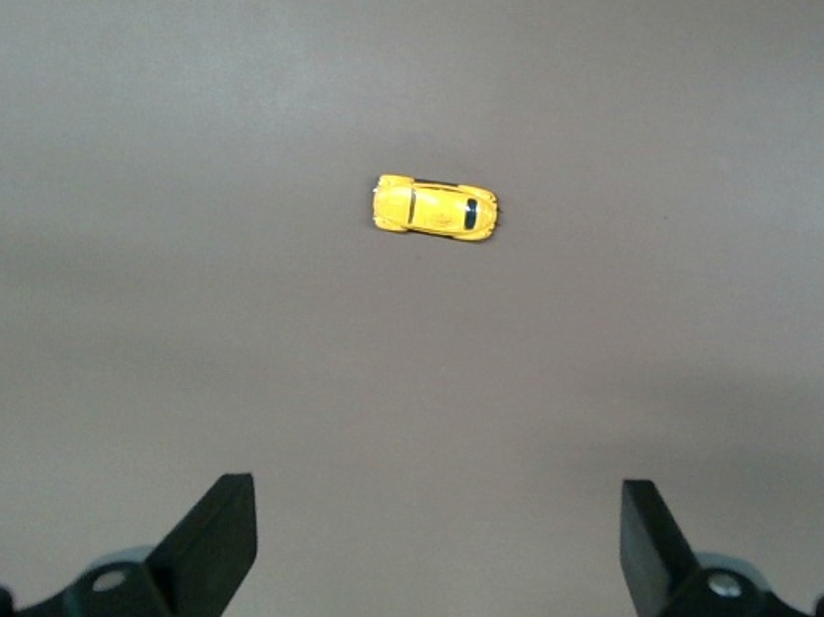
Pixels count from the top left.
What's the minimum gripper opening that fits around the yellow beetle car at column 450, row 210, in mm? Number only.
44

